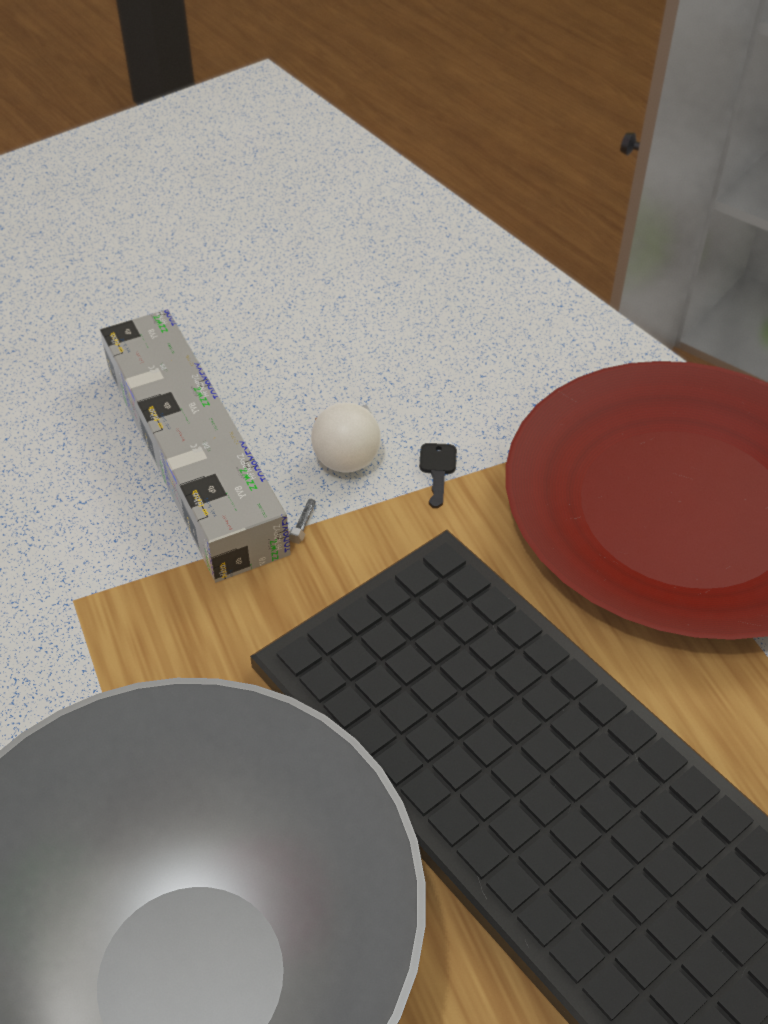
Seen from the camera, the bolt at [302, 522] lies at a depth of 65.0 centimetres.
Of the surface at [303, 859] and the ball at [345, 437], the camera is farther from the ball at [345, 437].
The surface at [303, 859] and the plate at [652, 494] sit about 29.2 centimetres from each other.
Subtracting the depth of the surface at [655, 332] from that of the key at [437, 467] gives -118.6 centimetres.
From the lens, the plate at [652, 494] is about 66.8 centimetres away.
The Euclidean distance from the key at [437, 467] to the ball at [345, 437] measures 6.1 centimetres.
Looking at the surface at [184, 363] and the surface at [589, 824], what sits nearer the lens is the surface at [589, 824].
